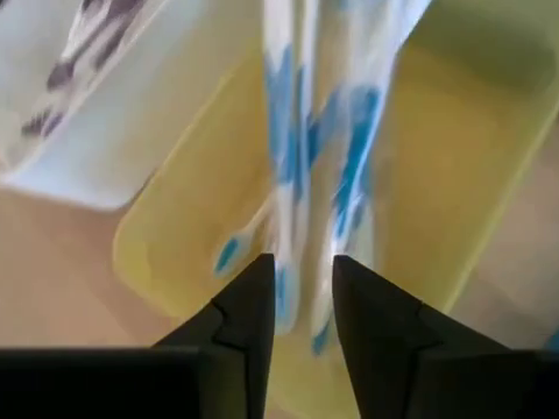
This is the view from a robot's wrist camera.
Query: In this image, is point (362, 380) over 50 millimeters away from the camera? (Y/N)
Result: Y
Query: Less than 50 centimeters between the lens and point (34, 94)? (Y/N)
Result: Y
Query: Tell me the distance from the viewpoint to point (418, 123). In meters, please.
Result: 0.214 meters
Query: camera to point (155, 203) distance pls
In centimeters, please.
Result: 16.6 centimeters
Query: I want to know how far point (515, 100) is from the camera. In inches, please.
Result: 8.0 inches
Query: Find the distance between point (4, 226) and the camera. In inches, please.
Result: 10.2 inches
